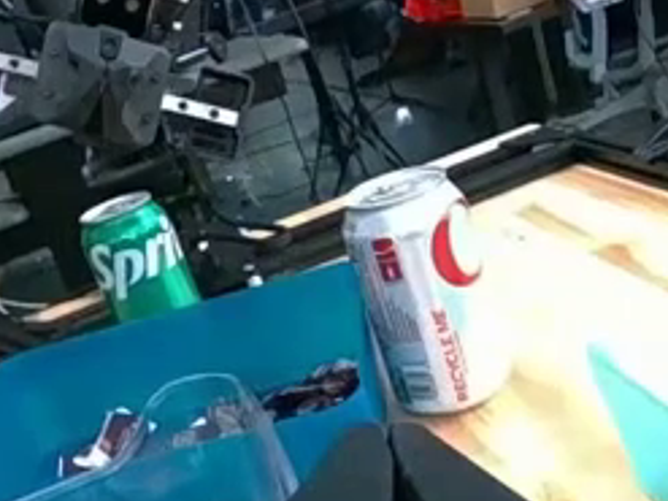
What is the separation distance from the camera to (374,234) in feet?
1.420

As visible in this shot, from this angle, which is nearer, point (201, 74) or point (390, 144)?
point (201, 74)

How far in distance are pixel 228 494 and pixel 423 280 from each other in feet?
0.455

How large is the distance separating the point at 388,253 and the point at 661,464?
0.527 ft

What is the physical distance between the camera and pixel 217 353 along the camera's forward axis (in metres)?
0.555

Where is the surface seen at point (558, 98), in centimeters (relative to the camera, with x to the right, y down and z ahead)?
(73.9, -49.7, 296.0)

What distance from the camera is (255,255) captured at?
0.769 meters

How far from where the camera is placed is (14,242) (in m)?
1.164

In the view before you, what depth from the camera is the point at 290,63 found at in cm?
124.5

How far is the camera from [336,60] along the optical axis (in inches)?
146.56

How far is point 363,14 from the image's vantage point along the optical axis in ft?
12.116

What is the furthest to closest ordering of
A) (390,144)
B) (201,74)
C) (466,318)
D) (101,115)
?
(390,144) → (201,74) → (101,115) → (466,318)

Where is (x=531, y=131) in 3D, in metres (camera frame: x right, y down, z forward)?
(0.192, -0.115, 0.872)

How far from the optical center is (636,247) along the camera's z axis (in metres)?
0.592

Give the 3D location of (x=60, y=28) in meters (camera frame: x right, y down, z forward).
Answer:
(-0.155, -0.125, 0.501)

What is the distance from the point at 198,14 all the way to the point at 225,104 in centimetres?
7.0

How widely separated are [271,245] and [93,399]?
0.276m

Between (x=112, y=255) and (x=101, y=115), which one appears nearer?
(x=101, y=115)

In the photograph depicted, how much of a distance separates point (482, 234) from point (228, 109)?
244mm

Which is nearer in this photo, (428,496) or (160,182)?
(428,496)

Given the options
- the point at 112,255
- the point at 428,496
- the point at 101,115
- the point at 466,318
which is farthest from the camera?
the point at 112,255

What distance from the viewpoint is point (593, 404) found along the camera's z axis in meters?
0.436

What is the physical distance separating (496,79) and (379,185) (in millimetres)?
2435
